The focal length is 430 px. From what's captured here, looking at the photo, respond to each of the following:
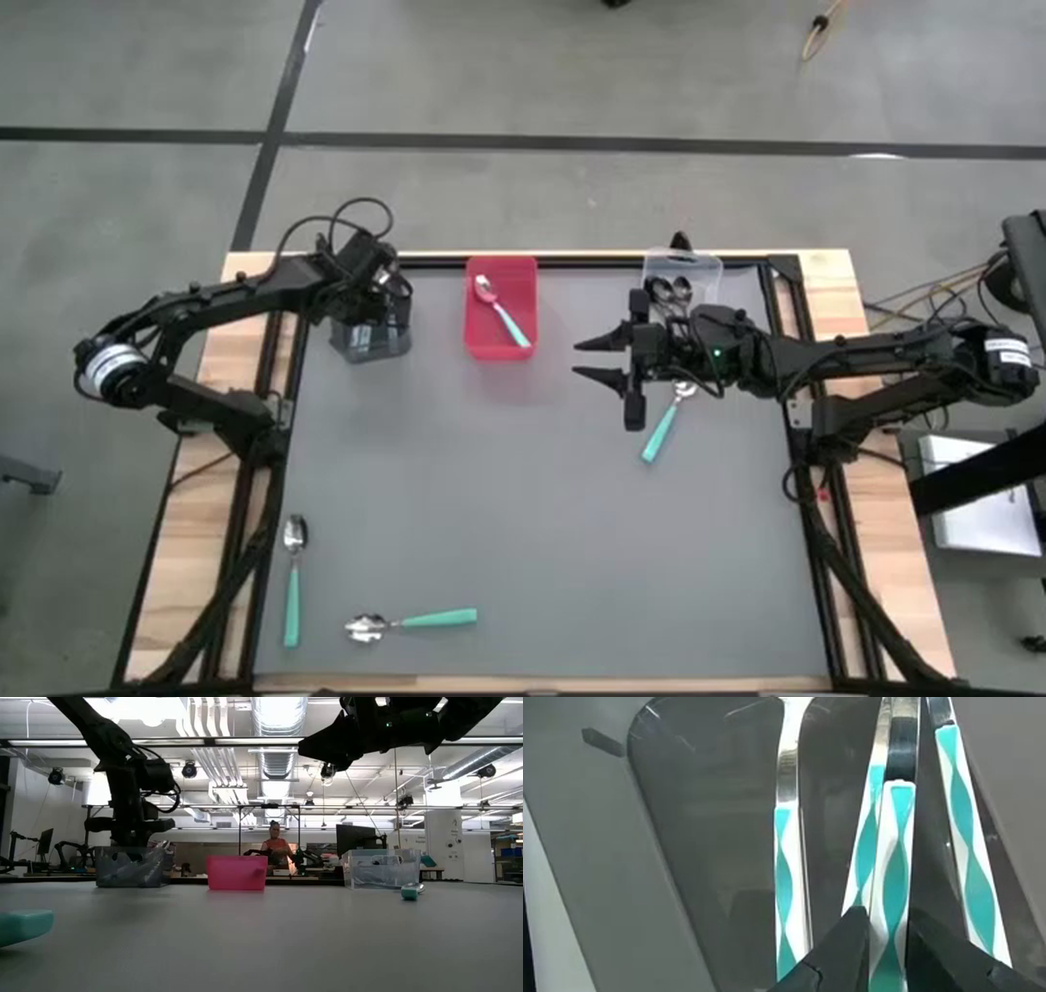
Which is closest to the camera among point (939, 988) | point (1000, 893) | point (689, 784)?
point (939, 988)

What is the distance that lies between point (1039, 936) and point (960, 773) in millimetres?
80

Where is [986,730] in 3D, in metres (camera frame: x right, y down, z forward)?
(0.077, -0.043, 0.153)

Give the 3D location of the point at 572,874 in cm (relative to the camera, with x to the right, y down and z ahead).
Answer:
(-7.7, 1.1, 17.1)

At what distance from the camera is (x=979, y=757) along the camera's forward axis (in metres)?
0.153

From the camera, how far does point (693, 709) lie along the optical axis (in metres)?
0.171

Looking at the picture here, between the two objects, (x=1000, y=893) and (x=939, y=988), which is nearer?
(x=939, y=988)

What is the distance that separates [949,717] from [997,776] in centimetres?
5.8

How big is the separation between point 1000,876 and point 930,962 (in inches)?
3.51

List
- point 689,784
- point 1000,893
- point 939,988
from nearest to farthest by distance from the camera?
1. point 939,988
2. point 1000,893
3. point 689,784

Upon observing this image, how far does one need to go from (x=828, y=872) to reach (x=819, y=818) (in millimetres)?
21

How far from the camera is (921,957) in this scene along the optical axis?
8.4 centimetres

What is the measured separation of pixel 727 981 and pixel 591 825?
7.7cm

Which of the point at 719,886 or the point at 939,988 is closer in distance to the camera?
the point at 939,988

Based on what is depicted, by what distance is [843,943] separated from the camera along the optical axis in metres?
0.081

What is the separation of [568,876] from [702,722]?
76 mm

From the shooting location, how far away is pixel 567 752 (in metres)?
0.174

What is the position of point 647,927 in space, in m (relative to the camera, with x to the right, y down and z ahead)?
(-0.050, 0.031, 0.167)

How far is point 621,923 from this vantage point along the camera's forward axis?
0.551 feet

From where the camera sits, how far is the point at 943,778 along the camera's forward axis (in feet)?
0.373

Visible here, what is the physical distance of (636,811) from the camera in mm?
171

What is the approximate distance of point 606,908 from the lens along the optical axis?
0.554 ft

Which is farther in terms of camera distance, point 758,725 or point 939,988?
point 758,725
